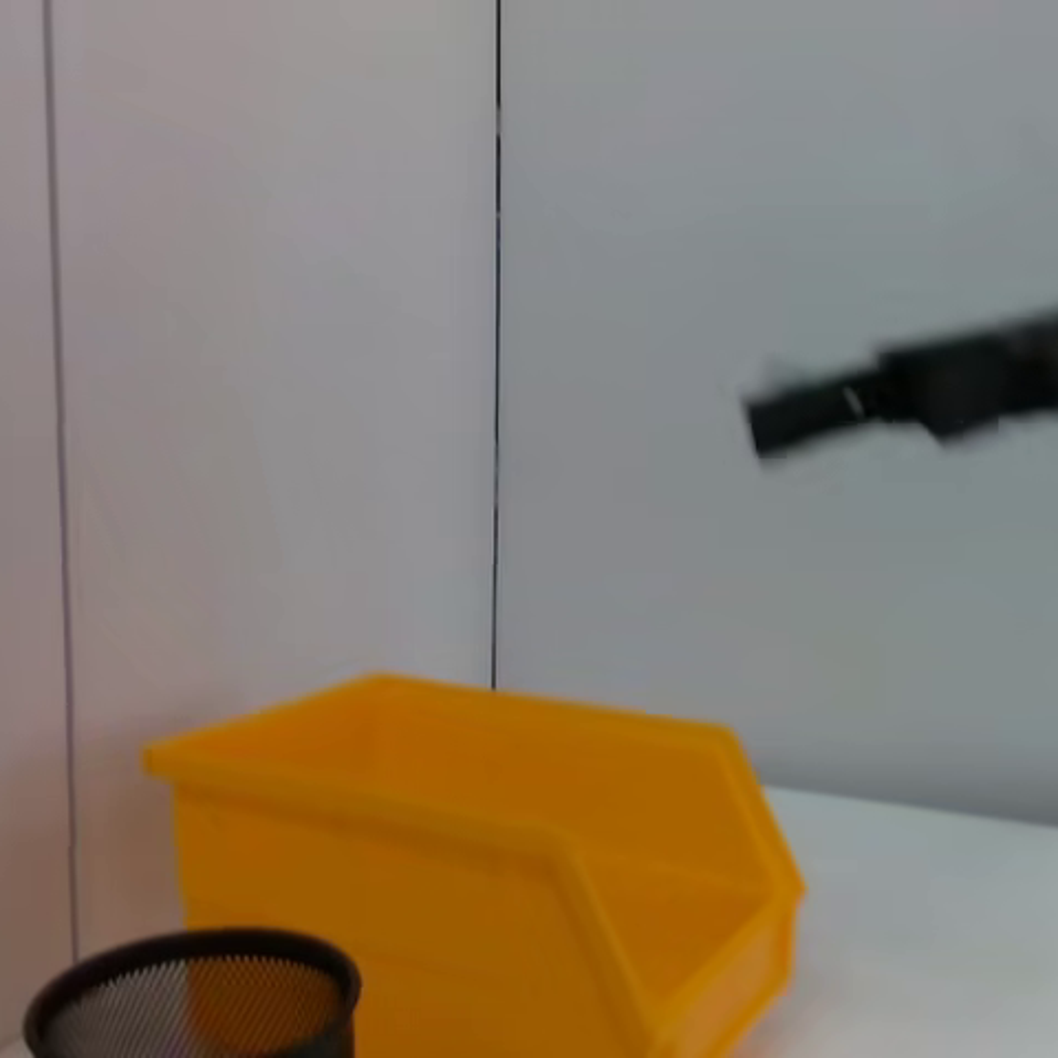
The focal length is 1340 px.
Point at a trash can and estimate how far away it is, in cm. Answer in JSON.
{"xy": [217, 1008], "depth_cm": 38.6}
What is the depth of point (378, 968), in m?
0.472
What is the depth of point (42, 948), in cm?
53.8
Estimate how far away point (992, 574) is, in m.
0.822
